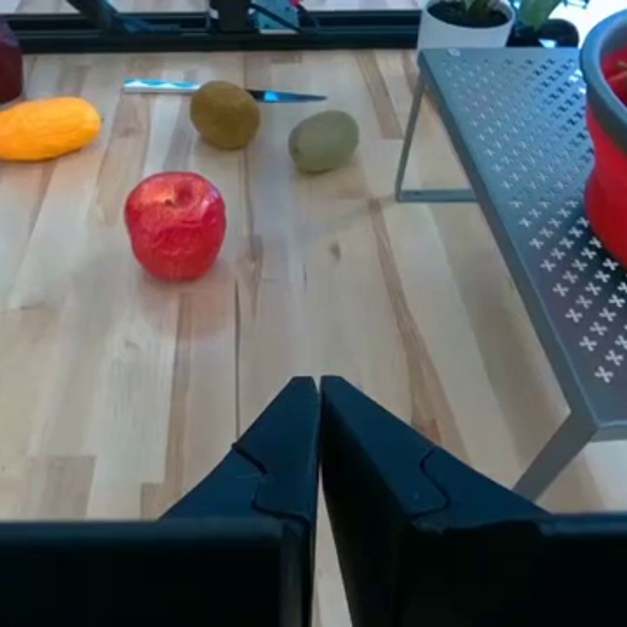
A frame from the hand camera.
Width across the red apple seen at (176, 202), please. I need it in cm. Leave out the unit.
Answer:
7.0
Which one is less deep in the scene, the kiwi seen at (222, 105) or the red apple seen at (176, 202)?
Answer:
red apple
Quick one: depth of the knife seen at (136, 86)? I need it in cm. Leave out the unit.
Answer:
64.4
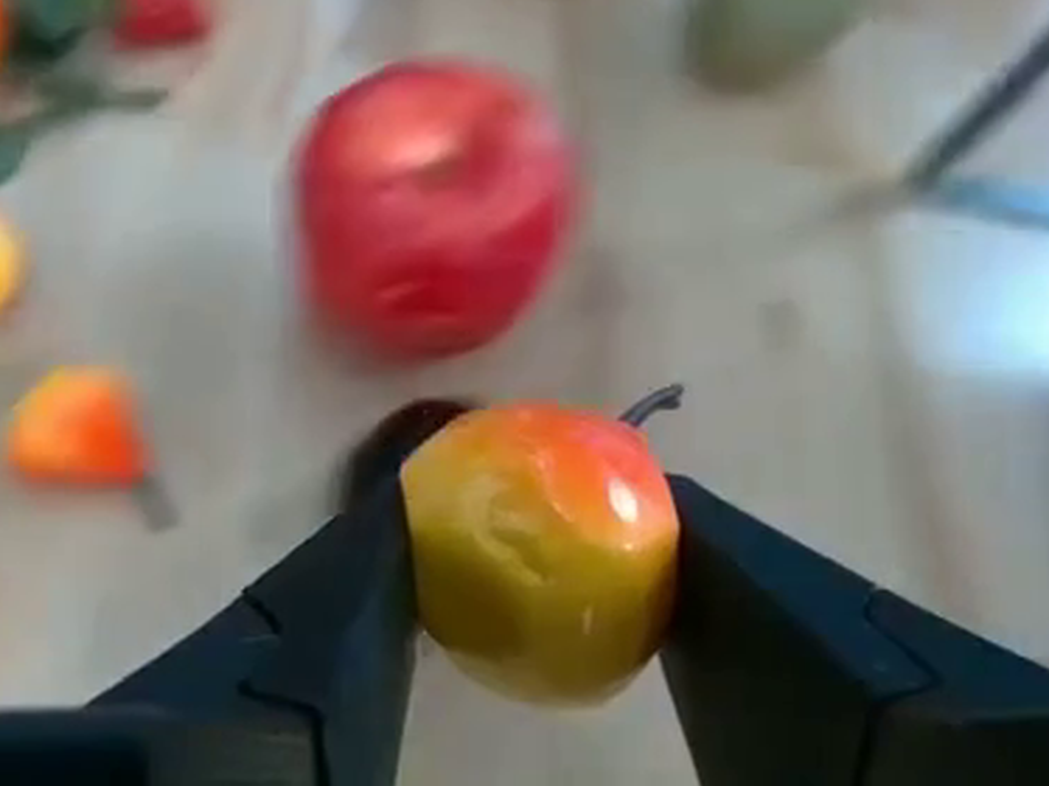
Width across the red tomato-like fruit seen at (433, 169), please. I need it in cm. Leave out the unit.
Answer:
7.0
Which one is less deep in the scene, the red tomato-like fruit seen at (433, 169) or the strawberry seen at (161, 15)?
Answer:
red tomato-like fruit
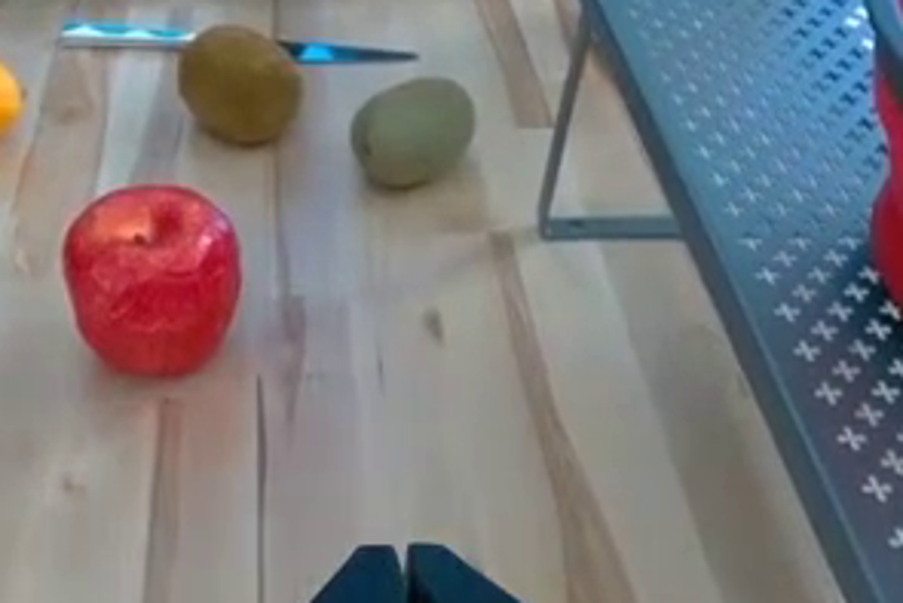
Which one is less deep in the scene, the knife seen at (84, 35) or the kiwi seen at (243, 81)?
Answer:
kiwi
